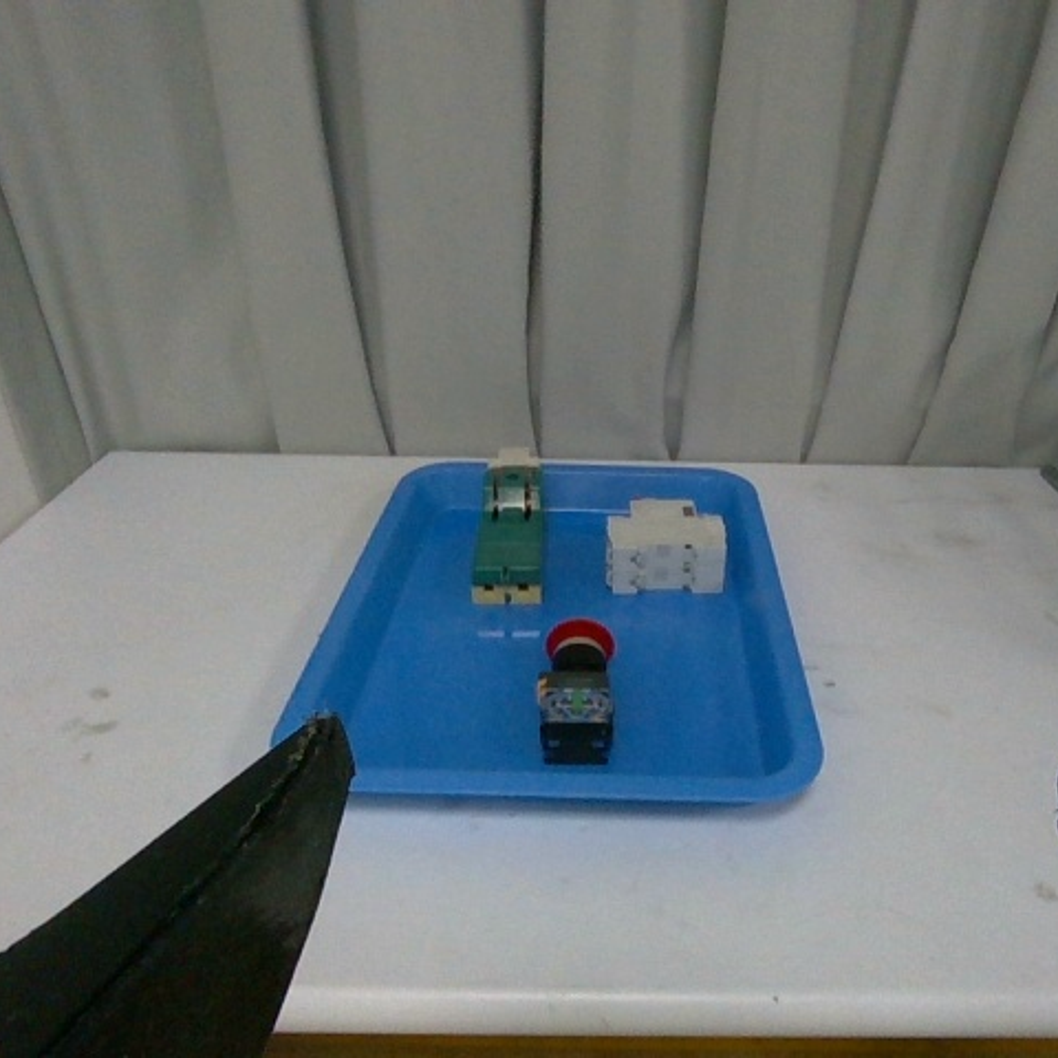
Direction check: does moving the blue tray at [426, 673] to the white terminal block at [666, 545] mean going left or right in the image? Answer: Right.
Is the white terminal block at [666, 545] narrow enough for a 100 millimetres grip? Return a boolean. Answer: True
